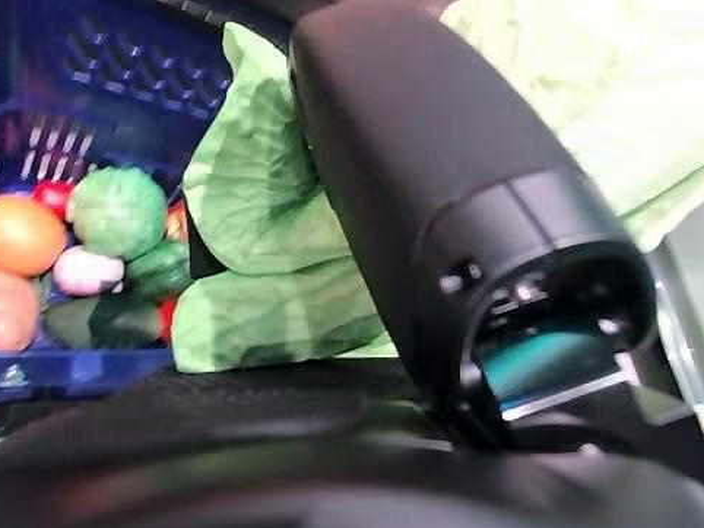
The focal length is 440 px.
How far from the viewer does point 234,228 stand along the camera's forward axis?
9.6 centimetres

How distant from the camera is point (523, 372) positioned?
0.179 ft

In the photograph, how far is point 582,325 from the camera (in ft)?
0.184

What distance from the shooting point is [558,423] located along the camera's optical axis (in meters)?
0.054

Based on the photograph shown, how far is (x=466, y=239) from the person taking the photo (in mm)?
48

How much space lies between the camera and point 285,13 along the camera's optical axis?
361 mm

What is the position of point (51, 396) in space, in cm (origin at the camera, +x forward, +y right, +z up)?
(21.8, -15.0, -6.6)

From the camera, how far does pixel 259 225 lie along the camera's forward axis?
9.6 centimetres

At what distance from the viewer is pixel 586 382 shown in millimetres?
55

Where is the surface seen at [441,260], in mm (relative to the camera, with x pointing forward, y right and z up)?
(50, 10, 1)

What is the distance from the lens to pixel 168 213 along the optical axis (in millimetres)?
490

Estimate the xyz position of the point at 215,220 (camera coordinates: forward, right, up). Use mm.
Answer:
(97, -30, 10)
